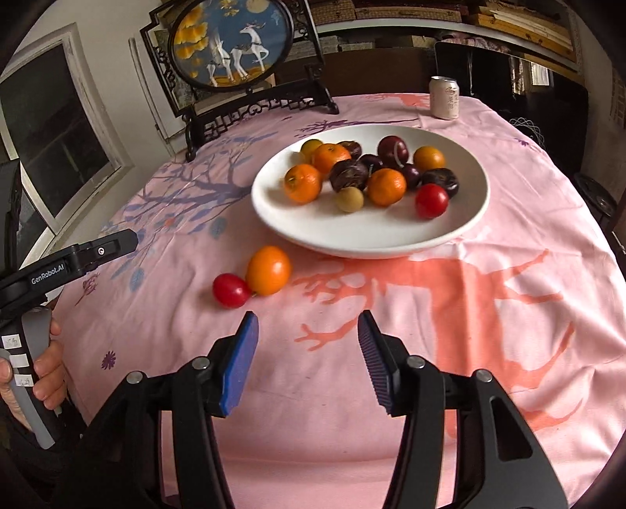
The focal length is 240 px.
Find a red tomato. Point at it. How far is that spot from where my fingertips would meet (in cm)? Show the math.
Where the fingertips would meet: at (312, 322), depth ≈ 12.9 cm
Red tomato: at (230, 289), depth ≈ 17.8 cm
Forward = object depth - fingertip depth = 17.8 - 12.9 = 4.9 cm
Right of the fingertips ≈ -6.3 cm
Down from the fingertips ≈ -1.0 cm
Straight-line distance = √(forward² + right² + down²) = √(4.9² + (-6.3)² + (-1.0)²) = 8.0 cm
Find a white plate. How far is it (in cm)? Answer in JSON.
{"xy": [465, 219], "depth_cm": 16.4}
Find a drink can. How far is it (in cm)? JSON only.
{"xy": [444, 97], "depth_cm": 34.4}
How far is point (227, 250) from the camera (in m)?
0.242
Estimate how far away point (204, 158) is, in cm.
48.4
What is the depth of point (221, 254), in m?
0.241
